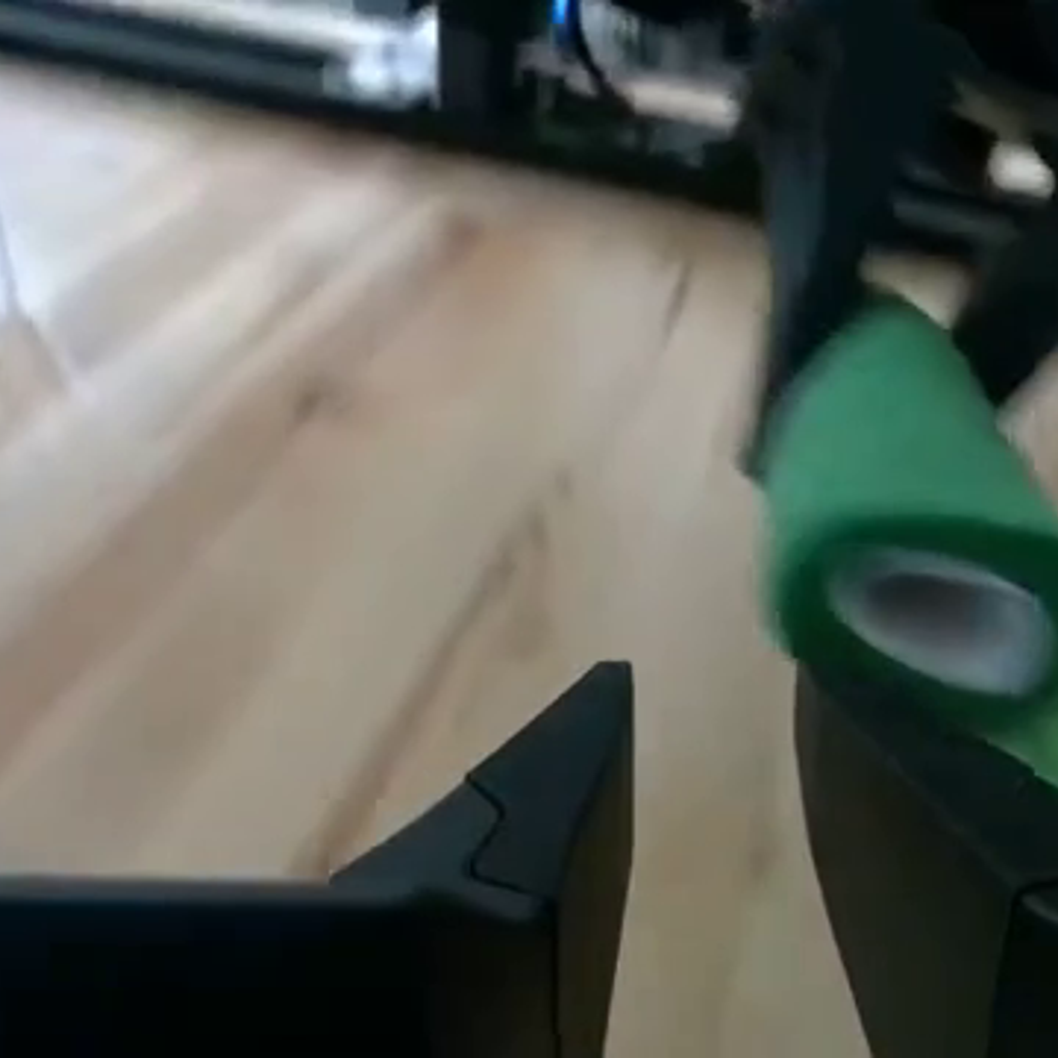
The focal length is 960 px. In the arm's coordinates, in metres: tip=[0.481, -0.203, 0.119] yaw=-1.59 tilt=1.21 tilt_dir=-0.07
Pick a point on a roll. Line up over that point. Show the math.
Roll: at (930, 530)
Where the gripper would land: below the image
Offset right in the image ~ 0.023 m
Offset up in the image ~ 0.011 m
Image right, in the arm's axes = (cos(yaw), sin(yaw)) = (cos(-1.59), sin(-1.59)) = (-0.019, -1.000)
Image up, in the arm's axes = (-sin(yaw), cos(yaw)) = (1.000, -0.019)
Move = offset right * image right + offset up * image up = 0.023 * (-0.019, -1.000) + 0.011 * (1.000, -0.019) = (0.011, -0.023) m
Target = tip + move = (0.481, -0.203) + (0.011, -0.023) = (0.492, -0.226) m
Distance to move = sqrt(0.011**2 + (-0.023)**2) = 0.025 m
Lined up already (within 0.02 m)? 0.025 >= 0.02, so no
